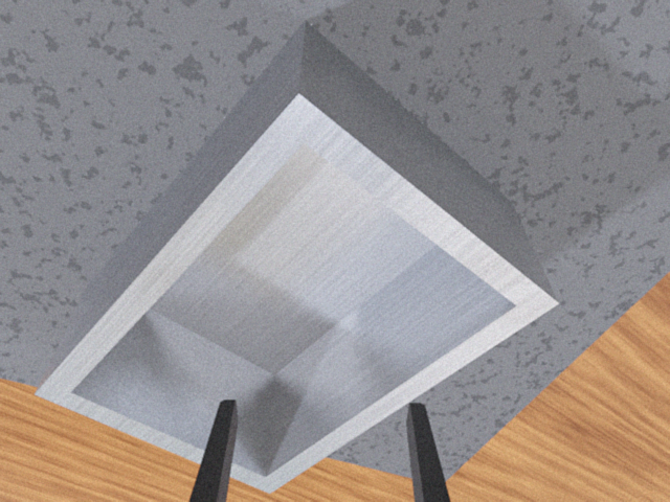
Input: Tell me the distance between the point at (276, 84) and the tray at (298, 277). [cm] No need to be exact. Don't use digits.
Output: eight centimetres
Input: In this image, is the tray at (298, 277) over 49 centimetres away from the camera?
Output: no
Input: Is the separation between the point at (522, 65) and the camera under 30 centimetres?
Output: yes
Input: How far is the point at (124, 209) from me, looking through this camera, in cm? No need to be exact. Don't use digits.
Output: nineteen centimetres
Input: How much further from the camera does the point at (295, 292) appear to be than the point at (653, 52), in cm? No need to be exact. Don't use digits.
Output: five centimetres
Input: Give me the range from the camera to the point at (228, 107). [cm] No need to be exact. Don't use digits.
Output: sixteen centimetres
